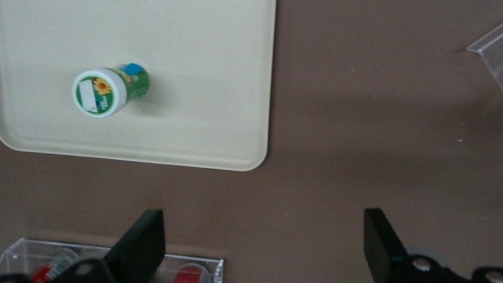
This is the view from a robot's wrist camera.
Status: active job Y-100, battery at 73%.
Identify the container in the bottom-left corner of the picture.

a clear plastic bin

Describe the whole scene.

A brown surface is seen from above, with a pale tray at the upper left holding a small green and white cylindrical container. A clear bin with red and white items sits at the lower left, and part of another clear object shows at the right edge. Two black gripper fingers reach in from the bottom.

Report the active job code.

Y-100

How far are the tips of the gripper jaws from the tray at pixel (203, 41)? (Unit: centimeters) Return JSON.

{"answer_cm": 32.5}

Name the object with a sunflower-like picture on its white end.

a small cylindrical container

